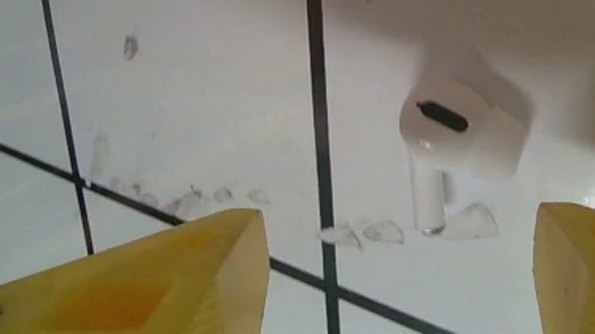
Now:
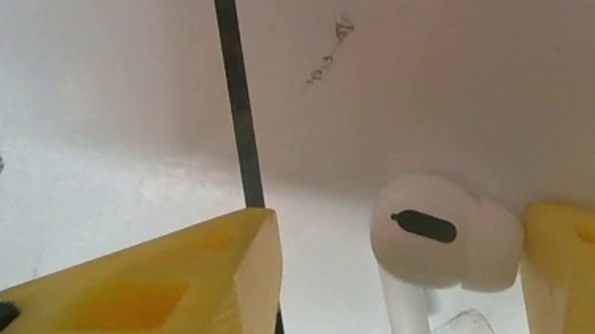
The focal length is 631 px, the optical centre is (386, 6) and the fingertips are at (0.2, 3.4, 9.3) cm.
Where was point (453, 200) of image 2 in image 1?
[469, 102]
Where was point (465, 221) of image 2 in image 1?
[478, 121]
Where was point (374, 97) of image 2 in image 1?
[417, 15]
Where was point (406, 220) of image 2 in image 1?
[428, 109]
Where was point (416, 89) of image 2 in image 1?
[449, 11]
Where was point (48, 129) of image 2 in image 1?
[172, 22]
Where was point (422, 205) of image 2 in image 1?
[442, 100]
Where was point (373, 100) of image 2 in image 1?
[415, 18]
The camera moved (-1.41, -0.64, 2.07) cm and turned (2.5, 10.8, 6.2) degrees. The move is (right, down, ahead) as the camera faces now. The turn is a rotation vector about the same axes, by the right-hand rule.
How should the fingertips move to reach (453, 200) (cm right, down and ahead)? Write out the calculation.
Match in image 1: (469, 102)
Lens distortion: small
Without the rotation = (469, 102) rotated by (-2.5, -10.8, -6.2) degrees = (361, 126)
Shift in x = 361 - 453 = -92 px
Pixels from centre = 361 - 386 = -25 px
Depth = (focal length · move right - pixels from centre · move ahead) / shift = (631 · (-1.41) - (-25) · 2.07) / (-92) = (-889.71 - (-51.75)) / (-92) = -837.96 / (-92) = 9.1 cm
Right of the camera = (x - centre x) · depth / focal length = (453 - 386) · 9.1 / 631 = 1.0 cm
Down from the camera = (y - centre y) · depth / focal length = (200 - 6) · 9.1 / 631 = 2.8 cm
Offset = (right, down, depth) - fingertips = (1.0, 2.8, 9.1) - (0.2, 3.4, 9.3) = (0.8, -0.6, -0.2) cm
Would closing now pinch that exact spot? yes
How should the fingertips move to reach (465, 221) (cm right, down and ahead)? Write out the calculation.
Match in image 1: (478, 121)
Lens distortion: small
Without the rotation = (478, 121) rotated by (-2.5, -10.8, -6.2) degrees = (372, 144)
Shift in x = 372 - 465 = -93 px
Pixels from centre = 372 - 386 = -14 px
Depth = (focal length · move right - pixels from centre · move ahead) / shift = (631 · (-1.41) - (-14) · 2.07) / (-93) = (-889.71 - (-28.98)) / (-93) = -860.73 / (-93) = 9.3 cm
Right of the camera = (x - centre x) · depth / focal length = (465 - 386) · 9.3 / 631 = 1.2 cm
Down from the camera = (y - centre y) · depth / focal length = (221 - 6) · 9.3 / 631 = 3.2 cm
Offset = (right, down, depth) - fingertips = (1.2, 3.2, 9.3) - (0.2, 3.4, 9.3) = (1.0, -0.2, 0.0) cm
Would closing now pinch that exact spot? yes
